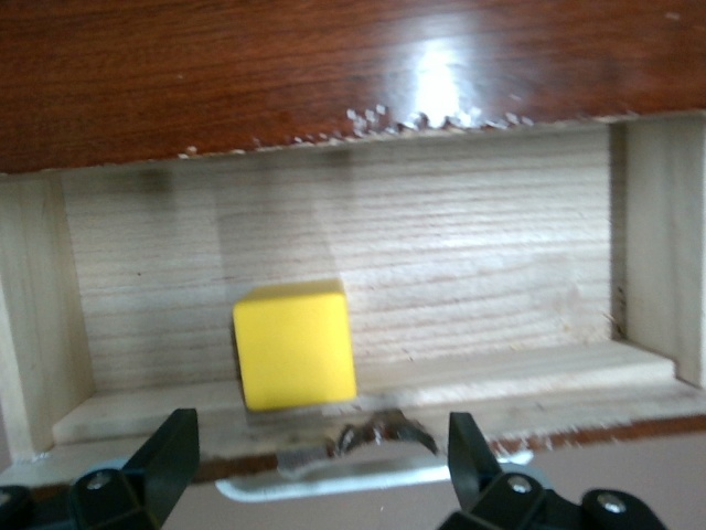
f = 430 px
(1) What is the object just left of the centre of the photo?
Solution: It is a yellow block.
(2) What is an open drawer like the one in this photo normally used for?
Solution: It is used for storing things.
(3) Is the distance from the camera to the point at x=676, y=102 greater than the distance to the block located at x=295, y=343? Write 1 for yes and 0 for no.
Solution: 0
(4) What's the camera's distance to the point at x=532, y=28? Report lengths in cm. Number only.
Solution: 14.3
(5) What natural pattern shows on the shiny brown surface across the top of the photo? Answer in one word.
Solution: Woodgrain
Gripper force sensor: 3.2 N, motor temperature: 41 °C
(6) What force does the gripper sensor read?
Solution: The gripper force sensor reads 3.2 N.
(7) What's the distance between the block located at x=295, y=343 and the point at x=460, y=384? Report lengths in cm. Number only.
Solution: 8.4
